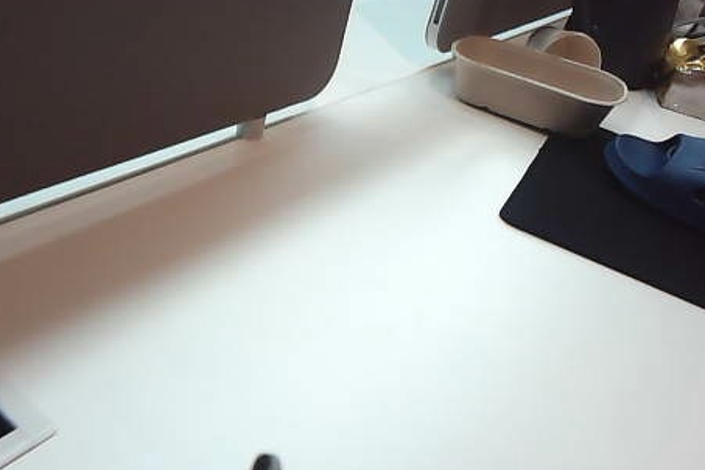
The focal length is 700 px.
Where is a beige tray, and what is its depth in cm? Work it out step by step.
Pixel: (547, 91)
Endpoints: (454, 63), (609, 111)
Apparent span = sqrt((609 - 454)^2 + (111 - 63)^2) = 162 px
Actual span: about 16.6 cm
Depth = focal length * actual span / apparent span = 700 * 16.6 / 162 = 71.7 cm
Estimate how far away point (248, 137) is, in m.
0.611
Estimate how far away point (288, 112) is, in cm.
67.0
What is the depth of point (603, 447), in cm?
39.8
